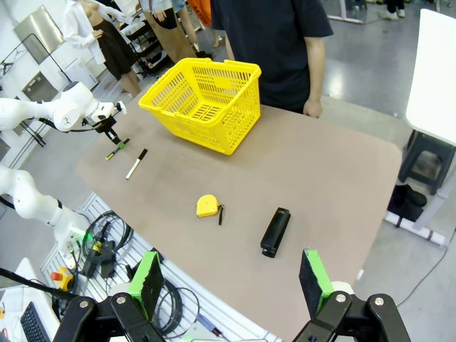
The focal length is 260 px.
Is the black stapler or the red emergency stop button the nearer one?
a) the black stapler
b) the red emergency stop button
a) the black stapler
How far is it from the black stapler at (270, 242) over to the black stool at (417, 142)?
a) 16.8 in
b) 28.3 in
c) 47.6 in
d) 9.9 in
c) 47.6 in
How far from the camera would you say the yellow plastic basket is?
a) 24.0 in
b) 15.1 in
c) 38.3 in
c) 38.3 in
